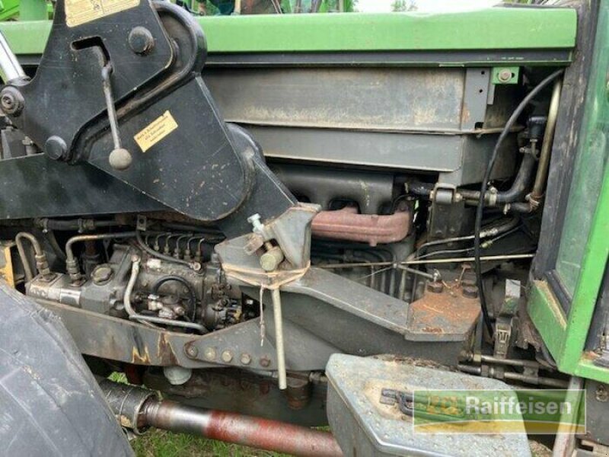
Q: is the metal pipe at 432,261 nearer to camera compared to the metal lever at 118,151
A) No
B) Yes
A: A
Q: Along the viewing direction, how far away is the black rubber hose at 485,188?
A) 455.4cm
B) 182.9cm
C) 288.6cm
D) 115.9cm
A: B
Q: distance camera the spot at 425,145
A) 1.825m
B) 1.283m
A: A
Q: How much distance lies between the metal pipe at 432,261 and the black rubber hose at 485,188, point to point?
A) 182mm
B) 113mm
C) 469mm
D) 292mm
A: D
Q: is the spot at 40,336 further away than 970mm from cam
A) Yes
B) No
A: A
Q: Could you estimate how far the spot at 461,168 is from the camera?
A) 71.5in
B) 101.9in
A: A
